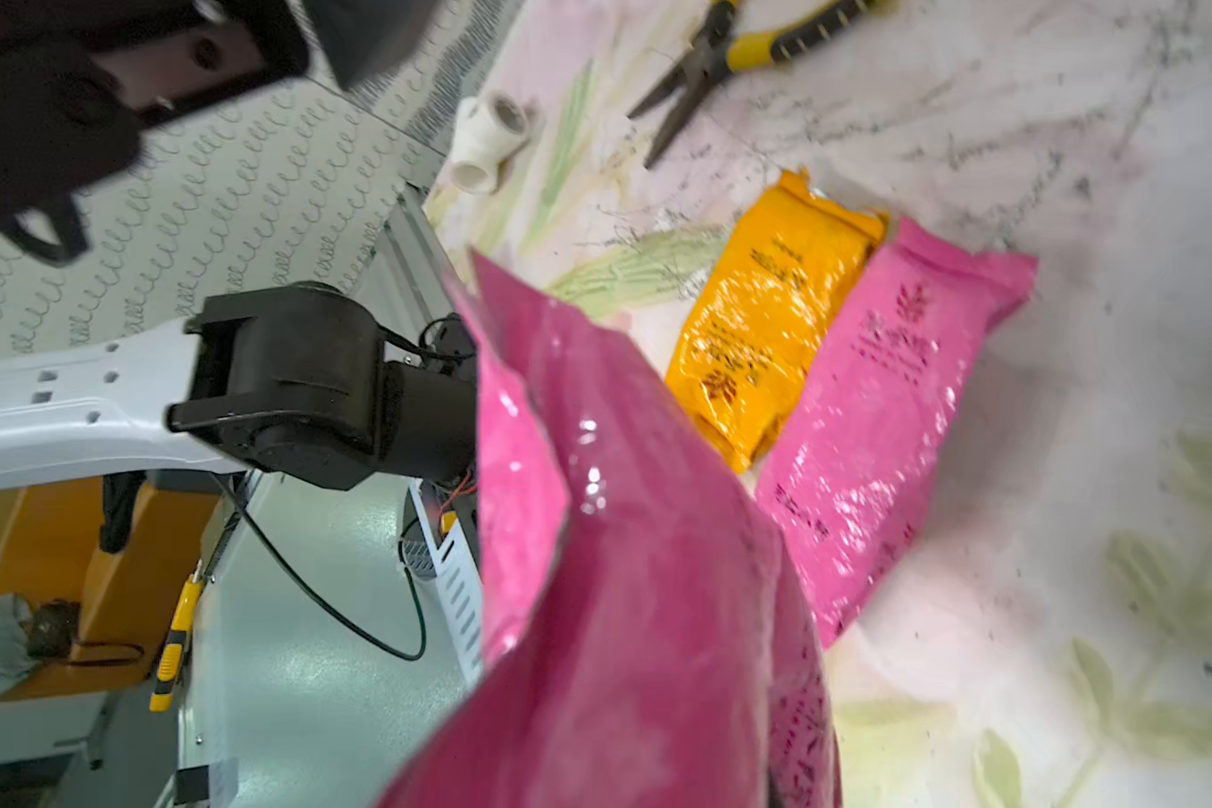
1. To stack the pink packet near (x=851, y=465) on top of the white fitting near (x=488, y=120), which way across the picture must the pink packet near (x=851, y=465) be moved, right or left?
left
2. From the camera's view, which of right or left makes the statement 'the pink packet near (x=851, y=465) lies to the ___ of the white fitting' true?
right
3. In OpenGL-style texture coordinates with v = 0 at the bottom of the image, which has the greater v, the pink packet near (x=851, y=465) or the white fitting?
the white fitting
